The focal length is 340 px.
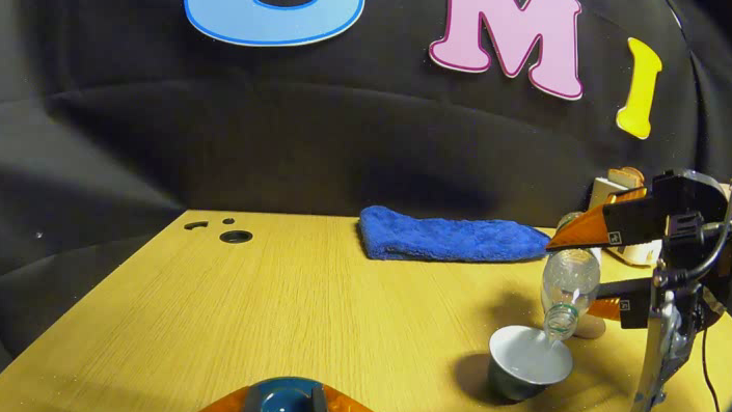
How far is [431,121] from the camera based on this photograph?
56.4cm

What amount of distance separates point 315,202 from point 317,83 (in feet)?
0.801

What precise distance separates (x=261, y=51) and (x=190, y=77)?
4.93 inches

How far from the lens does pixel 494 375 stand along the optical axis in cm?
22.3

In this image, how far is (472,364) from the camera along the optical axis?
26.9 cm

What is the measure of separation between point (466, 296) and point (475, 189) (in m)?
0.297

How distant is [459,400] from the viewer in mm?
222

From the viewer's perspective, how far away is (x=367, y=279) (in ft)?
1.400

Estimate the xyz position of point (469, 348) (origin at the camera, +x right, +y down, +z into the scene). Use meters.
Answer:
(0.113, 0.154, 0.295)

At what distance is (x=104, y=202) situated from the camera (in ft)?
1.601

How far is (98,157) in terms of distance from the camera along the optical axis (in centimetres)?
46.1

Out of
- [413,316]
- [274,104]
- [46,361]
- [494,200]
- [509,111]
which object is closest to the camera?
[46,361]

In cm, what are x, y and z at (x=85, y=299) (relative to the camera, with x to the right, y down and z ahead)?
(-32.2, 11.9, 27.0)

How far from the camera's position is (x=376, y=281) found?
423 millimetres

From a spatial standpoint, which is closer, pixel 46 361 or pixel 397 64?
pixel 46 361

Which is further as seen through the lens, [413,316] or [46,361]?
[413,316]

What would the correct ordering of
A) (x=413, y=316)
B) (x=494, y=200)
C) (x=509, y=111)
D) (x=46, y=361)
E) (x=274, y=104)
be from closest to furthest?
(x=46, y=361), (x=413, y=316), (x=274, y=104), (x=509, y=111), (x=494, y=200)

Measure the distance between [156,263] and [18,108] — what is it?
1.493 feet

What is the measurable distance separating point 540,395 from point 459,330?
12.7 cm

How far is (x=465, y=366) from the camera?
0.266 metres

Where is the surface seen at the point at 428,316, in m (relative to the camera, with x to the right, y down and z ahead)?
(0.075, 0.136, 0.352)

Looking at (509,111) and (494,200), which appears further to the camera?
(494,200)

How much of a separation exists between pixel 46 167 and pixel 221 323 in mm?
499
